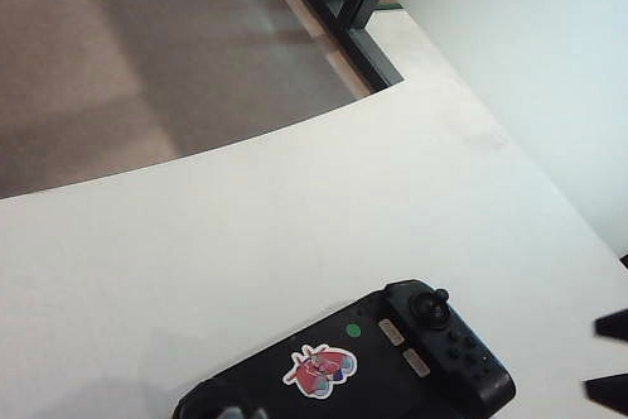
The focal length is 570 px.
[request] From this vantage point, how far off is the cartoon sticker?
[reply] 36.7 centimetres.
[request] Tell me the width of the cartoon sticker in the real world.
[reply] 3.6 centimetres.
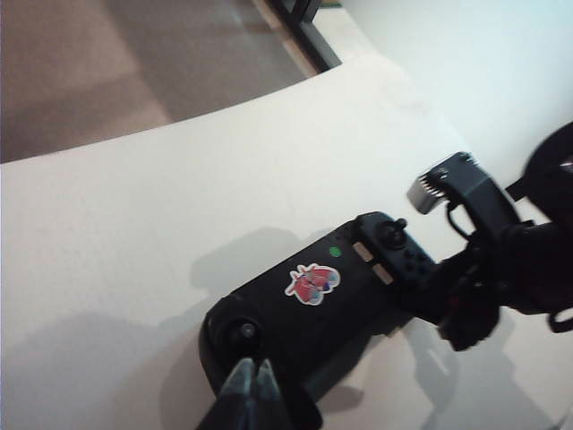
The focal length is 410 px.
[request] From this vantage point, how far off is the cartoon sticker?
[reply] 33.1 centimetres.
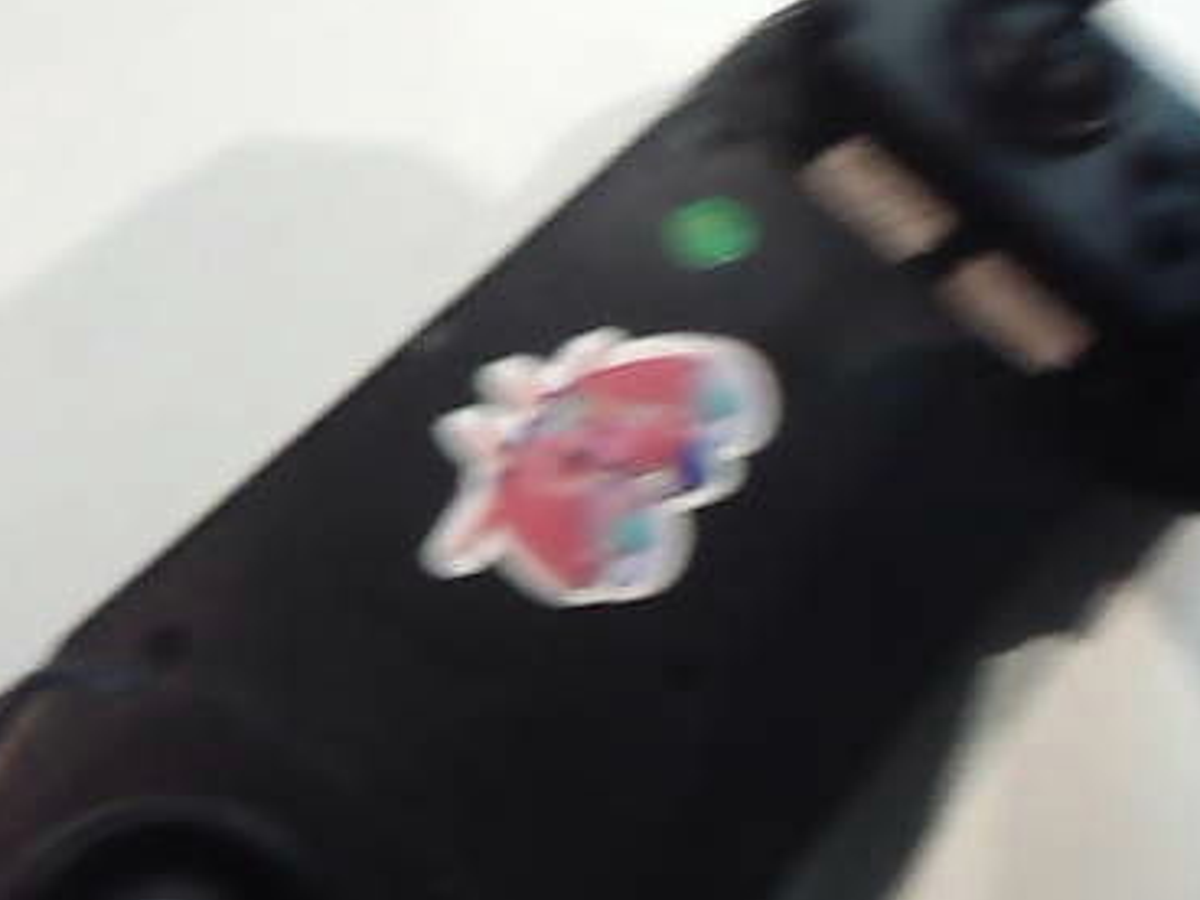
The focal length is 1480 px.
[request] From this vantage point, how far off is the cartoon sticker?
[reply] 19.0 centimetres.
